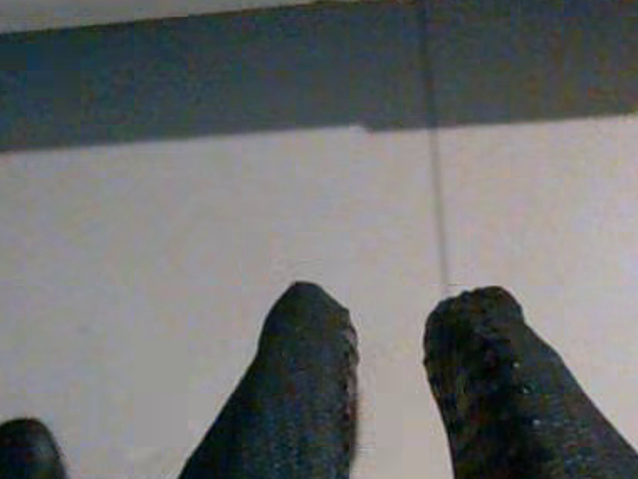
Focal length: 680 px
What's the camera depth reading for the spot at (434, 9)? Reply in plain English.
It's roughly 693 mm from the lens.
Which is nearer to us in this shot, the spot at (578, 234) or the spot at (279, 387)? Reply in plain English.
That's the spot at (279, 387).
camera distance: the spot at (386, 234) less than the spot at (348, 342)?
no
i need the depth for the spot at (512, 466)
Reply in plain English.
Maybe 65 mm.
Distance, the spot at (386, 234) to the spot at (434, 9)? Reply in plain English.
Best guess: 241 mm.
